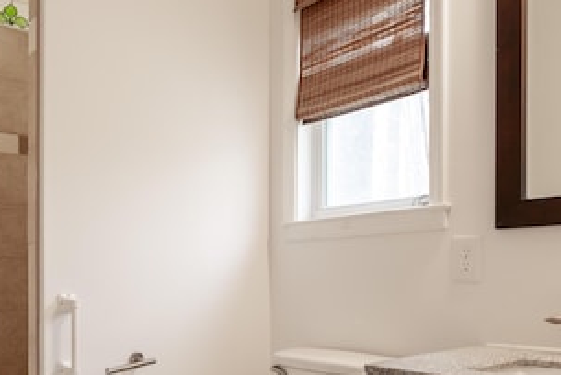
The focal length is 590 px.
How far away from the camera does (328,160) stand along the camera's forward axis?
7.79 ft

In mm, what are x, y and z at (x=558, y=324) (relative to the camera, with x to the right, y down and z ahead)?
(719, 362, 1556)

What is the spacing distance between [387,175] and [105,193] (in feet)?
3.23

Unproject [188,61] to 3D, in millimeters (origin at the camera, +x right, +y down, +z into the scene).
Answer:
(-347, -458, 2239)

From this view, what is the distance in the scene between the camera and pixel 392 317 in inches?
75.7

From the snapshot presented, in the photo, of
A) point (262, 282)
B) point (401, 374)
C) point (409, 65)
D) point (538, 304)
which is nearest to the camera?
point (401, 374)

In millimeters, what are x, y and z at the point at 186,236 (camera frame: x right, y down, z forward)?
(-350, 185, 2151)

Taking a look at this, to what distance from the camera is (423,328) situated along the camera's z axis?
1838 mm

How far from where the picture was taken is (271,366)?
2135 mm

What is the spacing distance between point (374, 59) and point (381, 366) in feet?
3.69

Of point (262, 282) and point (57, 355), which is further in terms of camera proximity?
point (262, 282)

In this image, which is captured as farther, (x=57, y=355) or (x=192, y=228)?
(x=192, y=228)

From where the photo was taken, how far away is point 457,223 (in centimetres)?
181

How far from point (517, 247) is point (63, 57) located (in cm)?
148

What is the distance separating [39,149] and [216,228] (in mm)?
723

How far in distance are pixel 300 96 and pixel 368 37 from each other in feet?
1.15

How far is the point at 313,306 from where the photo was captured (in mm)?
2204

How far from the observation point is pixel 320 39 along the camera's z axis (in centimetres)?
230

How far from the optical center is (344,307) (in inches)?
81.9

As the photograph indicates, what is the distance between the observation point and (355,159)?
2276mm

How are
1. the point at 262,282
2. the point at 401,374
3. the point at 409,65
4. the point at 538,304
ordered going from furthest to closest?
the point at 262,282 > the point at 409,65 > the point at 538,304 > the point at 401,374

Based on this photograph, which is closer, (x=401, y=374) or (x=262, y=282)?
(x=401, y=374)

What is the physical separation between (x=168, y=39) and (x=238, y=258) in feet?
2.81
